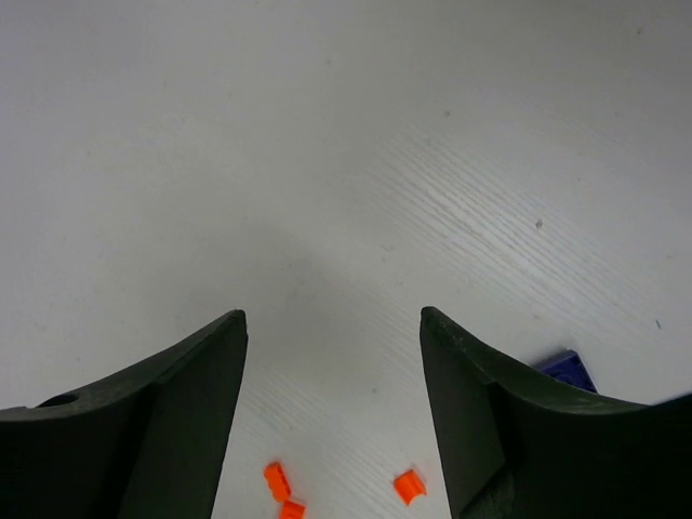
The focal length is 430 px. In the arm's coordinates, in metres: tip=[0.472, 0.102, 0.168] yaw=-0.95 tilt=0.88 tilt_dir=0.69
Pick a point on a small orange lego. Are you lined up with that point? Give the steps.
Small orange lego: at (277, 480)
Going straight down, the gripper lands at: (357, 292)
Gap right in the picture ~ -0.056 m
Gap up in the picture ~ -0.131 m
Picture right, in the arm's axes = (cos(yaw), sin(yaw)) = (cos(-0.95), sin(-0.95)) = (0.582, -0.813)
Picture up, in the arm's axes = (-sin(yaw), cos(yaw)) = (0.813, 0.582)
Move = gap right * picture right + gap up * picture up = -0.056 * (0.582, -0.813) + (-0.131) * (0.813, 0.582) = (-0.139, -0.031) m
Goal = tip + move = (0.472, 0.102) + (-0.139, -0.031) = (0.333, 0.071) m
Length of the move = sqrt((-0.139)**2 + (-0.031)**2) = 0.142 m
Lined up (within 0.02 m)? 0.142 >= 0.02, so no
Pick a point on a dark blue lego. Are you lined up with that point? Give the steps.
Dark blue lego: at (566, 368)
Going straight down, the gripper lands at: (357, 292)
Gap right in the picture ~ 0.132 m
Gap up in the picture ~ -0.048 m
Picture right, in the arm's axes = (cos(yaw), sin(yaw)) = (cos(-0.95), sin(-0.95)) = (0.582, -0.813)
Picture up, in the arm's axes = (-sin(yaw), cos(yaw)) = (0.813, 0.582)
Move = gap right * picture right + gap up * picture up = 0.132 * (0.582, -0.813) + (-0.048) * (0.813, 0.582) = (0.038, -0.135) m
Goal = tip + move = (0.472, 0.102) + (0.038, -0.135) = (0.510, -0.033) m
Length of the move = sqrt(0.038**2 + (-0.135)**2) = 0.140 m
Lined up (within 0.02 m)? 0.140 >= 0.02, so no
